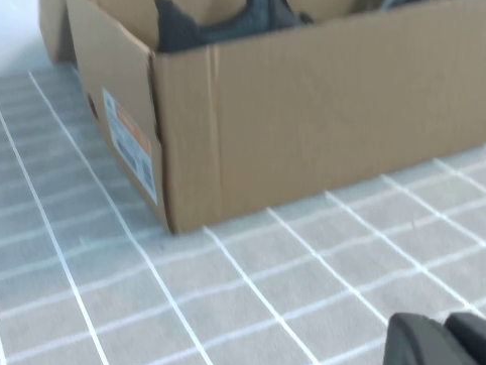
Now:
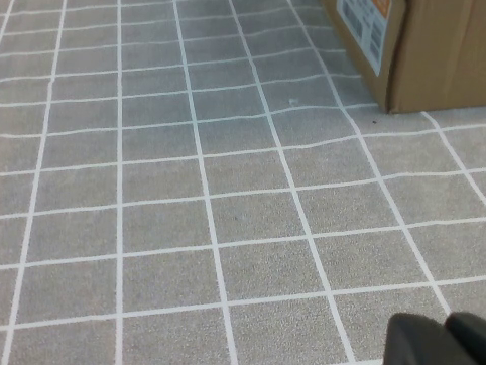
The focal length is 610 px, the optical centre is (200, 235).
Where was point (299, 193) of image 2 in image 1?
[99, 335]
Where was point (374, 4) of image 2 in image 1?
[138, 143]
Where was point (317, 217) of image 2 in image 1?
[118, 357]
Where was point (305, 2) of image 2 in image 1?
[87, 139]
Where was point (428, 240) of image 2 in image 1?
[222, 356]
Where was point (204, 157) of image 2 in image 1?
out of view
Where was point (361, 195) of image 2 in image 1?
[158, 323]
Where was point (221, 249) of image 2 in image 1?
out of view
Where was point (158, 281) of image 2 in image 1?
out of view
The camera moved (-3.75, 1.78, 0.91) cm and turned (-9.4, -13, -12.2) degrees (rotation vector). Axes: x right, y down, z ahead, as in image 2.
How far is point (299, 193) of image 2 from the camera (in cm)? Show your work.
Same point in image 1: (99, 335)
Lens distortion: small
Without the rotation = (99, 335) rotated by (9.4, 13, 12.2) degrees = (230, 225)
Disparity in x = 230 - 299 = -69 px
Pixels from centre = 230 - 200 = 30 px
Depth = (focal length · move right - pixels from centre · move ahead) / disparity = (610 · (-3.75) - 30 · 0.91) / (-69) = (-2287.5 - 27.3) / (-69) = -2314.8 / (-69) = 33.5 cm
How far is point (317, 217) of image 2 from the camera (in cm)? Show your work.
Same point in image 1: (118, 357)
Lens distortion: small
Without the rotation = (118, 357) rotated by (9.4, 13, 12.2) degrees = (244, 250)
Disparity in x = 244 - 317 = -73 px
Pixels from centre = 244 - 200 = 44 px
Depth = (focal length · move right - pixels from centre · move ahead) / disparity = (610 · (-3.75) - 44 · 0.91) / (-73) = (-2287.5 - 40.04) / (-73) = -2327.54 / (-73) = 31.9 cm
